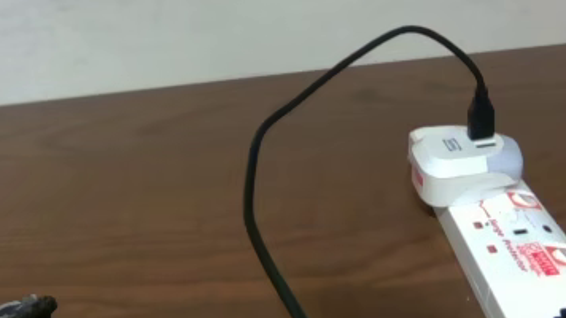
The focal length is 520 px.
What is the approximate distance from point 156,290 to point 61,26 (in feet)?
1.236

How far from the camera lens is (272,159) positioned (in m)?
0.460

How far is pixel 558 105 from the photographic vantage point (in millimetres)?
489

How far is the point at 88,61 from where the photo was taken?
23.87 inches

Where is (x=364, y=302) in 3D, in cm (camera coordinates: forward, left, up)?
(31.2, -5.0, -8.7)

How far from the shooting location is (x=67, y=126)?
22.19 inches

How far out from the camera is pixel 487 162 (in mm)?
332

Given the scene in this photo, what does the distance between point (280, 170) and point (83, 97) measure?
31.3 cm

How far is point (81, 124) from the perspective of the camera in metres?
0.564

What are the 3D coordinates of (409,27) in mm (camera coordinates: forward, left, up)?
(588, -146, 151)

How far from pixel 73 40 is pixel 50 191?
0.705ft

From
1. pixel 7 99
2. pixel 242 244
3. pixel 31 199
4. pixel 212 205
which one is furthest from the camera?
pixel 7 99

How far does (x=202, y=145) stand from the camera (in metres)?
0.497

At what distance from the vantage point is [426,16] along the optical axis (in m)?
0.601

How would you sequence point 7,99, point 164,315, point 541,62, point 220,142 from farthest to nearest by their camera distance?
point 7,99 > point 541,62 > point 220,142 > point 164,315

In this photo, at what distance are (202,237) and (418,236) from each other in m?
0.155

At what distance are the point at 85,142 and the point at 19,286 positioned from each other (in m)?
0.202

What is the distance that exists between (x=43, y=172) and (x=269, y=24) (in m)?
0.290

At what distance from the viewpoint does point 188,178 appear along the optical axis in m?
0.450

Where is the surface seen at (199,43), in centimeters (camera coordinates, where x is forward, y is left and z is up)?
(60.5, 9.7, 13.5)

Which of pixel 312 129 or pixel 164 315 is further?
pixel 312 129

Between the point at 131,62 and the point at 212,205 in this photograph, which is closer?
the point at 212,205

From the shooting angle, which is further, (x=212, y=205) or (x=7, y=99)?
(x=7, y=99)
